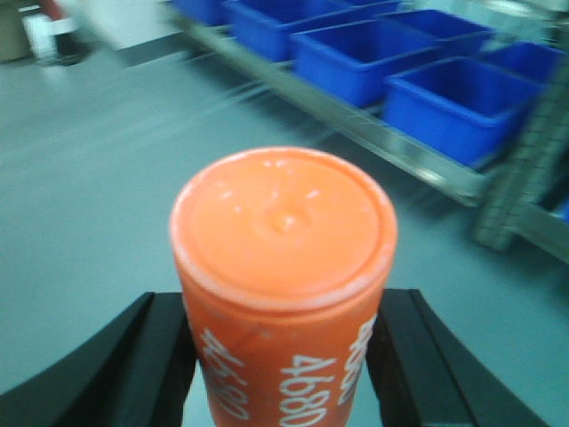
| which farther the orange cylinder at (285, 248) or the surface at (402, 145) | surface at (402, 145) |
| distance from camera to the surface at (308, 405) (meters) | 0.10 |
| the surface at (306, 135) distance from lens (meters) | 2.08 |
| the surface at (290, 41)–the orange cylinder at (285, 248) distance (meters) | 1.86 |
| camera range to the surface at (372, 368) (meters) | 0.11 |
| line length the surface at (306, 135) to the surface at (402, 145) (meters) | 0.68 |
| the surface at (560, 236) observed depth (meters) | 1.26 |
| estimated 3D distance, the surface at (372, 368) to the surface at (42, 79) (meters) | 2.61 |
